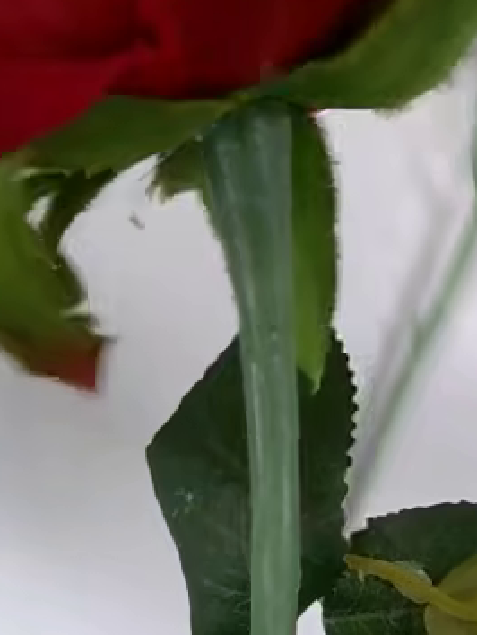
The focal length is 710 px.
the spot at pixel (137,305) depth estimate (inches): 13
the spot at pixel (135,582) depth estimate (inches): 14
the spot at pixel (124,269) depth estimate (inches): 13
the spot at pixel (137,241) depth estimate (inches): 13
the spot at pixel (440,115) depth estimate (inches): 11
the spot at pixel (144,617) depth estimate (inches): 14
